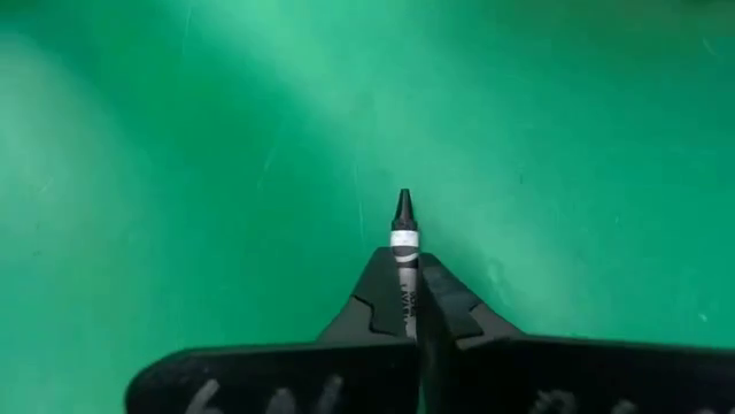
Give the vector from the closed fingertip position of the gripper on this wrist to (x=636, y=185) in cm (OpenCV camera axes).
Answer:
(8.4, -2.7, 2.3)

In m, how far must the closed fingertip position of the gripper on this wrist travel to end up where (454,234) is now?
0.039

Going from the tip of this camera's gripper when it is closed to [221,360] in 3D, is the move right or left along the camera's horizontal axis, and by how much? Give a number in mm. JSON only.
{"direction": "left", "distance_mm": 25}

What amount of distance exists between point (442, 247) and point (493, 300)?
0.026m

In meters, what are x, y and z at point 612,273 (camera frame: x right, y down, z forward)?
(0.083, 0.022, 0.127)

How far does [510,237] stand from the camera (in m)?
0.136

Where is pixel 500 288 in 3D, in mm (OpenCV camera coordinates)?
(46, 28, 133)

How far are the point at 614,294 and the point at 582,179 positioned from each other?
0.041 metres

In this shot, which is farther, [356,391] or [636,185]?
[636,185]

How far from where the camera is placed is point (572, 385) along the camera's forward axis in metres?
0.038

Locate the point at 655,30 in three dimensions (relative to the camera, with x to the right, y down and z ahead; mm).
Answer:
(111, -70, 145)

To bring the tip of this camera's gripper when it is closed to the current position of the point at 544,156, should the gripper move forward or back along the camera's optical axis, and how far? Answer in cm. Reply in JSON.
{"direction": "forward", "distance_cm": 3.2}

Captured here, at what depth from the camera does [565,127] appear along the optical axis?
14.3cm

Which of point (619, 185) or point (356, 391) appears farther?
point (619, 185)

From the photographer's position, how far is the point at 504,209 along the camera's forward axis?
0.139 m

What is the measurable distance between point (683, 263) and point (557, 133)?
2.37 inches

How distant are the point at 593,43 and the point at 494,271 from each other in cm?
10.1

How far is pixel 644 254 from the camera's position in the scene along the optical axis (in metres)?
0.126

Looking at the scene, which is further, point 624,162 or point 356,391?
point 624,162

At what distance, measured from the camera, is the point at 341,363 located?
1.47 inches

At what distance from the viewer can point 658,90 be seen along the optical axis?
0.139 m

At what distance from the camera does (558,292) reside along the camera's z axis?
0.129 m

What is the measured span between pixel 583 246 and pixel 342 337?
0.105 m

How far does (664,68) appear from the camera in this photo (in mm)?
141

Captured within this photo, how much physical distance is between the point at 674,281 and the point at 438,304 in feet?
0.328
